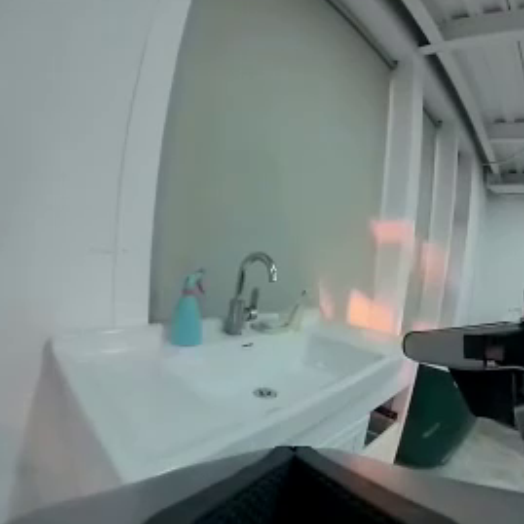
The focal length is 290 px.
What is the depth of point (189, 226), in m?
0.952
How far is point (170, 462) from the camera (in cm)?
30.6
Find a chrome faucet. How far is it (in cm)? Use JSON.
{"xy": [238, 314], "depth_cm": 89.3}
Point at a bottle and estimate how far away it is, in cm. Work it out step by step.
Position in the image: (186, 324)
Edges: (185, 346), (188, 276)
Size in the image = √((188 - 185)² + (346 - 276)²) = 70 px
True size ≈ 18.2 cm
Depth = focal length × true size / size in the image = 290 × 18.2 / 70 = 75.4 cm
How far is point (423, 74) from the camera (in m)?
1.894
